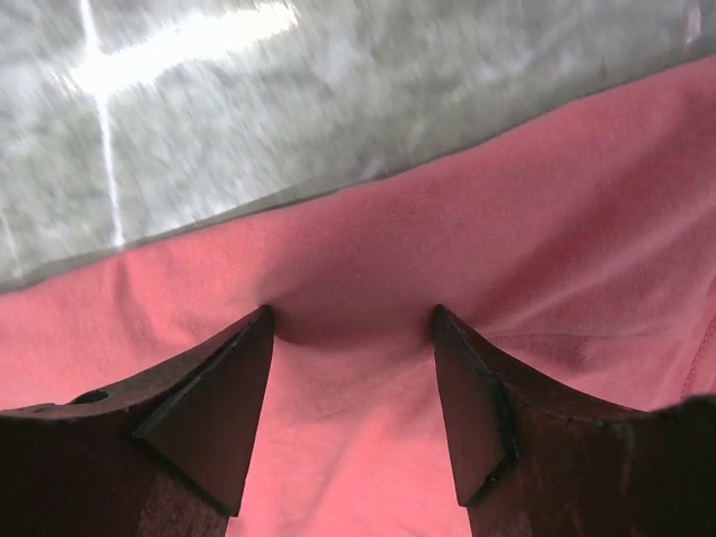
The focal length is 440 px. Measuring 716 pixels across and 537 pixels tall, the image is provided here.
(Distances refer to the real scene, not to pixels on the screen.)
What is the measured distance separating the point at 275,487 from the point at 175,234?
0.122 metres

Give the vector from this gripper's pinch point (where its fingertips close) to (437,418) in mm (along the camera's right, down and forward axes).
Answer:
(32, 39, 16)

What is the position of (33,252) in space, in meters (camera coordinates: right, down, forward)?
(-0.118, -0.005, 0.154)

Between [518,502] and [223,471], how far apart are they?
65 millimetres

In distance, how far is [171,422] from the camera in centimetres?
7.4

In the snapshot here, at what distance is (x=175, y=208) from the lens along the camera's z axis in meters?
0.141

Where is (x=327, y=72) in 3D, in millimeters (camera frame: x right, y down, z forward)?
(-11, -52, 118)

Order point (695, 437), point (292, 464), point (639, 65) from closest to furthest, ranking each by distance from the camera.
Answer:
point (695, 437) → point (639, 65) → point (292, 464)

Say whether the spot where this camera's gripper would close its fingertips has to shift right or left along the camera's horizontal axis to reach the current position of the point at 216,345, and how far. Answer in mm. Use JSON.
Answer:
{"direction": "left", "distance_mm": 32}

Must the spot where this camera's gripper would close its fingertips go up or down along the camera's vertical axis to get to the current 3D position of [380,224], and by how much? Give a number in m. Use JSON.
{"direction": "up", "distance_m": 0.031}

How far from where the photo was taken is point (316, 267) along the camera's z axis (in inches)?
5.50

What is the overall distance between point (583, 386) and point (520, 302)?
0.045 metres

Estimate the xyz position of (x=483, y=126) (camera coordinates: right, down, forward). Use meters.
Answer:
(0.032, -0.039, 0.121)

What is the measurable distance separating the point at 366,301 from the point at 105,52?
10.4 centimetres

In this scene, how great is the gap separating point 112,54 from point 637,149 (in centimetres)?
14.5

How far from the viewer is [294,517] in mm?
203

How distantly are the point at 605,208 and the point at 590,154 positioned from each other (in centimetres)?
1.7

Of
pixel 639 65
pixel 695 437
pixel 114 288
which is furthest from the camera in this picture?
pixel 114 288

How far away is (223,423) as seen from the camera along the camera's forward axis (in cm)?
9.9

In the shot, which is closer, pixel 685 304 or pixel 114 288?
pixel 685 304

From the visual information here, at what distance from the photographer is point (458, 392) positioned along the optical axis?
108 millimetres

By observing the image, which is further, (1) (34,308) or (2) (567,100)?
(1) (34,308)

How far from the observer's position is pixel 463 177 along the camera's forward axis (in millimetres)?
124

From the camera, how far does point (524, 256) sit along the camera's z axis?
0.429 feet

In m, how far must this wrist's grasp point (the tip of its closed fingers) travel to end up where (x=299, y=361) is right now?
0.026

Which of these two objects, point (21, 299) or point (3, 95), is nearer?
point (3, 95)

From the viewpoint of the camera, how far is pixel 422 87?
4.64 inches
